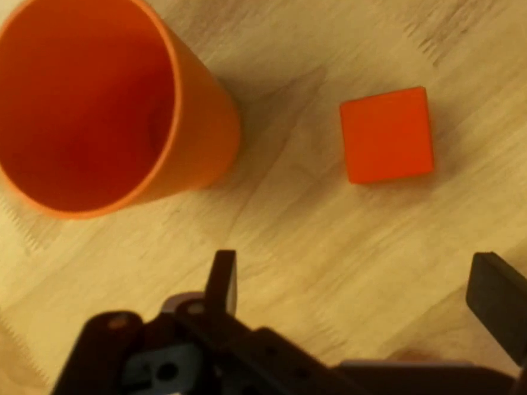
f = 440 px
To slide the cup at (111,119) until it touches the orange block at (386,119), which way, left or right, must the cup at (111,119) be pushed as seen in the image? right
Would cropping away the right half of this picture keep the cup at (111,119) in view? yes
